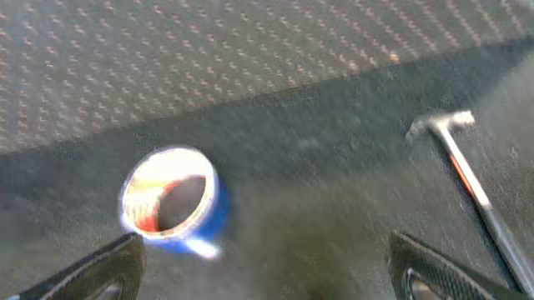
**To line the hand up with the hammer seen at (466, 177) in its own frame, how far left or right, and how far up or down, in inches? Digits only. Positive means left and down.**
[-7.2, 2.5]

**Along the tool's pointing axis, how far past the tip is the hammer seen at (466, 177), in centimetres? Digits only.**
14.0

